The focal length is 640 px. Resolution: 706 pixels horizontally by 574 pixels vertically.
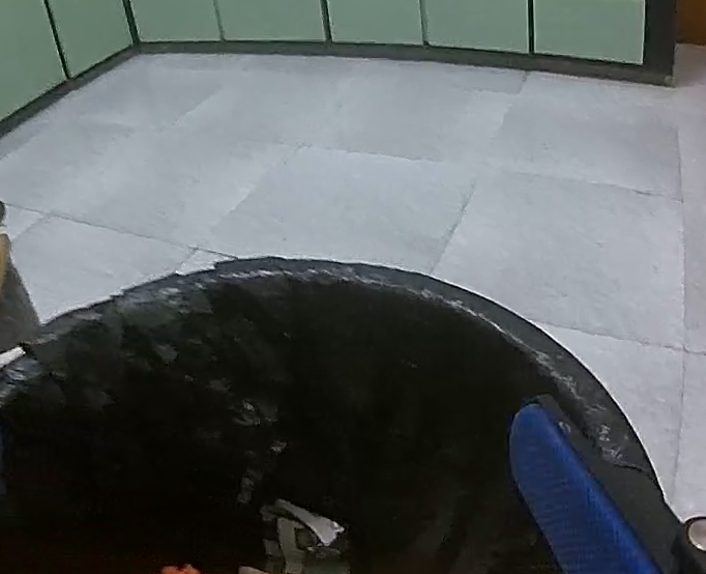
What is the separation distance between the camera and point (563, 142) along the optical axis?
1.563 m

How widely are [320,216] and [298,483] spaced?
3.384 feet

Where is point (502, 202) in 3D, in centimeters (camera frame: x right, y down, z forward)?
(33.5, -18.0, 138.0)

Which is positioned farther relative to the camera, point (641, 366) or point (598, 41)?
point (598, 41)

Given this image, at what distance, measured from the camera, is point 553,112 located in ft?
5.583

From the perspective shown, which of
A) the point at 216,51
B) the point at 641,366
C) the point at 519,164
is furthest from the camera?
the point at 216,51

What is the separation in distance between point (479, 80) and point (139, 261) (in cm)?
122.2

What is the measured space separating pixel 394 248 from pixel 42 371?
3.316ft

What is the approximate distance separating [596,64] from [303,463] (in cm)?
185.5

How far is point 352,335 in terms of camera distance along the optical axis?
1.185 ft

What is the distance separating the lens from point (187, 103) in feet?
6.635

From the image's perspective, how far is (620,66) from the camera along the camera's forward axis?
5.991 feet

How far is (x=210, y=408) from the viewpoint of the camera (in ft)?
1.199

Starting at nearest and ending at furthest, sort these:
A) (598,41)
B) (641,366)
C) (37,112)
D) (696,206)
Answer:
(641,366) < (696,206) < (598,41) < (37,112)

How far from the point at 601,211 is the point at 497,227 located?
247 mm

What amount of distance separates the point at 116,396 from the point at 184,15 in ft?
7.871

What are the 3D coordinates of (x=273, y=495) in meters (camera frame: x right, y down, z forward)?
(-0.048, 0.136, 0.397)

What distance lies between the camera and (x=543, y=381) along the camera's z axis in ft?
0.967

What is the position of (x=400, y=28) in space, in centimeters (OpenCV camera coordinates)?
(18.0, -87.5, 205.6)

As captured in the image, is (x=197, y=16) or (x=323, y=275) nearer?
(x=323, y=275)

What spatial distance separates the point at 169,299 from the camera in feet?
1.136

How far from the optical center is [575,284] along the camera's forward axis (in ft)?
3.769

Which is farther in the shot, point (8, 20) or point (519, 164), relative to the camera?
point (8, 20)
